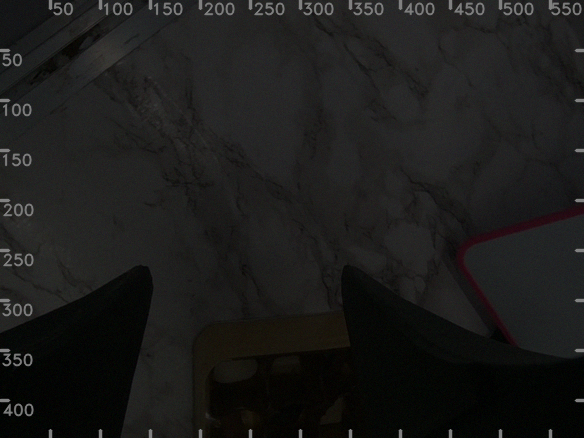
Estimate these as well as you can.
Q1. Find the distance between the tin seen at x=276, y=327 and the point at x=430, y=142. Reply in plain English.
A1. Straight line: 20.6 centimeters.

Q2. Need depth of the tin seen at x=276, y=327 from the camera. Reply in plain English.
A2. The tin seen at x=276, y=327 sits about 30.8 centimeters away.

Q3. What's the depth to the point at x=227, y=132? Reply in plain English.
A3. Estimated at 29.6 centimeters.

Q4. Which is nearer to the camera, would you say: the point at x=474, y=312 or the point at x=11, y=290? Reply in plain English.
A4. The closer one is the point at x=11, y=290.

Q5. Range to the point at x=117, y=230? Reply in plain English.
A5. Close to 28.1 centimeters.

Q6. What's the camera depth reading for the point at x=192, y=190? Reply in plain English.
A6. Estimated at 29.5 centimeters.

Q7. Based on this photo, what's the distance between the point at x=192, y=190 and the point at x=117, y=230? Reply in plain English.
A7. About 6.3 centimeters, straight-line.

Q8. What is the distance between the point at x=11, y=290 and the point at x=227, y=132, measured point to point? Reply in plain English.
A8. approx 19.2 centimeters

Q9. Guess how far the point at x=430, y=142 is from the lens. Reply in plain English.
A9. The depth is 35.5 centimeters.

